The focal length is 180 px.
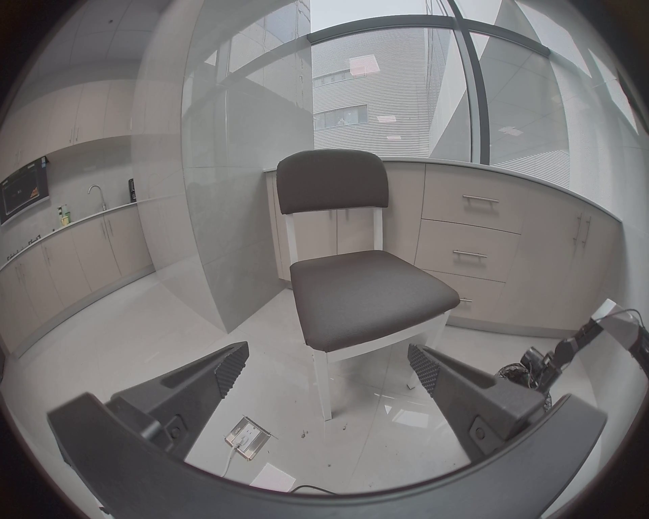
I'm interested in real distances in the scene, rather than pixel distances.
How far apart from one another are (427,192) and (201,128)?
93.2cm

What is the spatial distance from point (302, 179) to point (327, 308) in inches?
15.33

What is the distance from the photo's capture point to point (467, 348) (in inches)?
25.20

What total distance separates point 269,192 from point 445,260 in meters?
0.959

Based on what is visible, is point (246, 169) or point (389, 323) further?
point (246, 169)

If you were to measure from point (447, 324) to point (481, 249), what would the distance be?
1.554 feet

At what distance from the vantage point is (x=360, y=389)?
0.558 meters

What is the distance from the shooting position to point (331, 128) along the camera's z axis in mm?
1254

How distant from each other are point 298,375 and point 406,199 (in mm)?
836

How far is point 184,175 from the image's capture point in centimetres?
50.7

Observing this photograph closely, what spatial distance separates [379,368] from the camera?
0.637 metres

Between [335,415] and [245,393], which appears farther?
[245,393]

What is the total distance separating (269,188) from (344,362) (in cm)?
96.4

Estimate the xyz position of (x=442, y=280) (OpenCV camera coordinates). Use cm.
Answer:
(53.8, 9.4, 69.7)

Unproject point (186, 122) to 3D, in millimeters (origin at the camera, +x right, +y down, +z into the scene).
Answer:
(-514, -515, 438)

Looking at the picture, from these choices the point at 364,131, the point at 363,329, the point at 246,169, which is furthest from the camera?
the point at 364,131

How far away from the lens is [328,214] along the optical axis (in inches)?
32.59

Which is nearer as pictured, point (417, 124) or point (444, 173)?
point (444, 173)

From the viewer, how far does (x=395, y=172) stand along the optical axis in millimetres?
626

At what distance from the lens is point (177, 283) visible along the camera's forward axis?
94.4 centimetres

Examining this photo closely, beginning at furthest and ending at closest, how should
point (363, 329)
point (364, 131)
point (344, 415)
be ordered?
point (364, 131)
point (344, 415)
point (363, 329)

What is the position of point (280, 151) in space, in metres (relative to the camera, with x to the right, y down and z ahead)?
(-0.268, -0.659, 0.947)

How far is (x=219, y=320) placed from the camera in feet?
2.601
